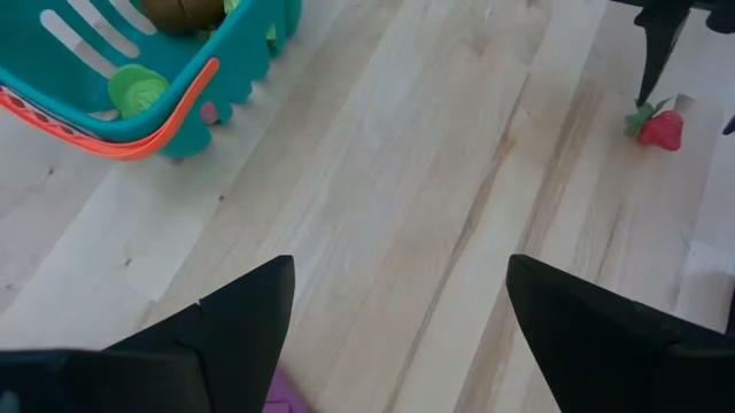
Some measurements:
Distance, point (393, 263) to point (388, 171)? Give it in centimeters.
About 7.8 centimeters
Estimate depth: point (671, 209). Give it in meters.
About 0.329 meters
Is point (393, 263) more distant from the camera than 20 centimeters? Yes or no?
Yes
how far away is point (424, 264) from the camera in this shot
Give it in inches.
About 11.9 inches
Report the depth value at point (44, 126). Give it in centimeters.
About 22.3 centimeters
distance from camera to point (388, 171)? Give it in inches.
About 12.6 inches
